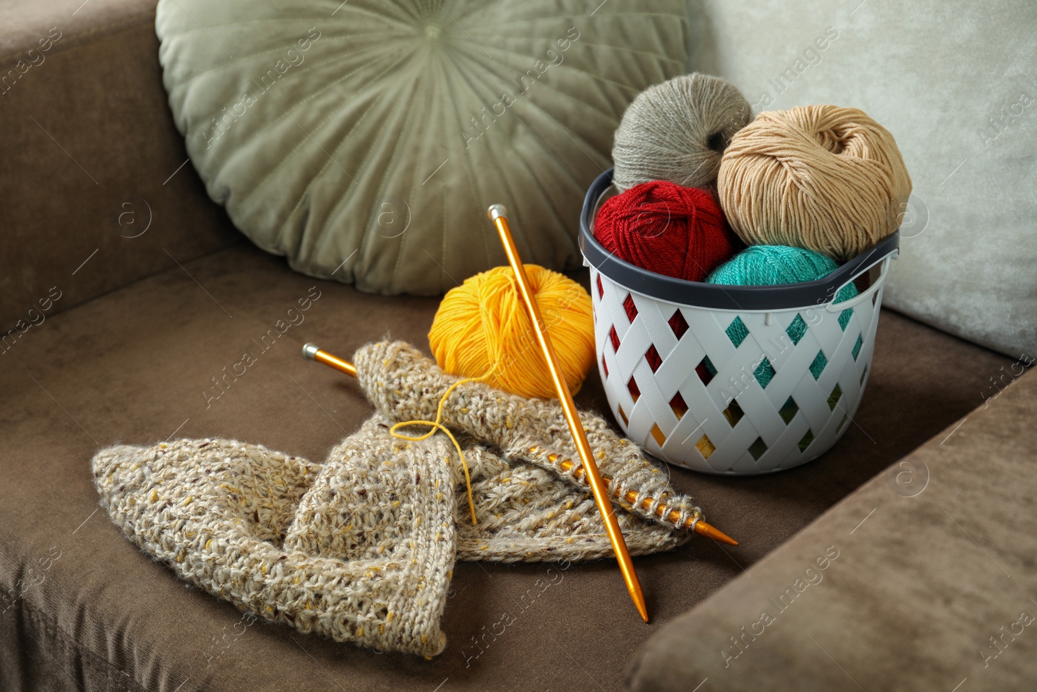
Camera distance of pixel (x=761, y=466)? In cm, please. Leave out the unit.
71.2
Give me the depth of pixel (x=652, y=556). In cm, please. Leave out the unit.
66.9
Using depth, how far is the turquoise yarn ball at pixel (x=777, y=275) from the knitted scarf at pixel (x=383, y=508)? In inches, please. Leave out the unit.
10.6
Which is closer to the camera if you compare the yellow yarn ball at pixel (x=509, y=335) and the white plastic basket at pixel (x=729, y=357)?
white plastic basket
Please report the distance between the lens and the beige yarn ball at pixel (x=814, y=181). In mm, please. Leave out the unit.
657
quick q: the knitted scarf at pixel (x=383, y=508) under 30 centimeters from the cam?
Nope.
